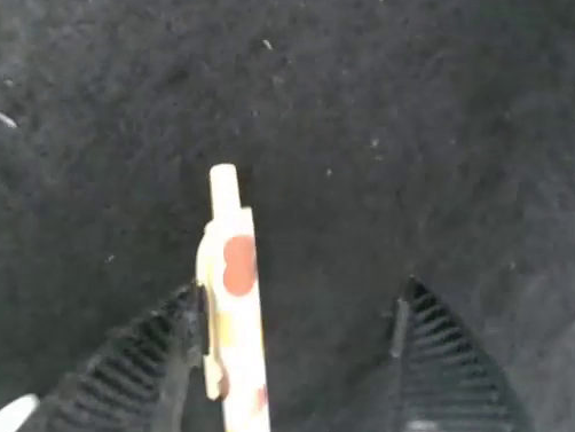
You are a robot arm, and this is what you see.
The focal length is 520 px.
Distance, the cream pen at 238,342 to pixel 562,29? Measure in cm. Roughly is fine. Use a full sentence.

A string stretched from the cream pen at 238,342 to pixel 562,29 would measure 10 centimetres.

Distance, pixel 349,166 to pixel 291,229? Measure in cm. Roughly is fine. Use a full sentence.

A string stretched from pixel 349,166 to pixel 291,229 would measure 2 centimetres.

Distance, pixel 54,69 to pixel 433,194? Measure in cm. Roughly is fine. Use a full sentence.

A string stretched from pixel 54,69 to pixel 433,194 would measure 9 centimetres.

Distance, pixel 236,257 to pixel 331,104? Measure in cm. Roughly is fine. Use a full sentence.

A string stretched from pixel 236,257 to pixel 331,104 would measure 4 centimetres.

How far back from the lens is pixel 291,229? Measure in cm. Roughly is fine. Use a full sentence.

The distance from the camera to pixel 291,229 is 13 centimetres.

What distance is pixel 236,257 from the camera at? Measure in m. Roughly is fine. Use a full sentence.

The distance between the lens and pixel 236,257 is 0.12 metres.

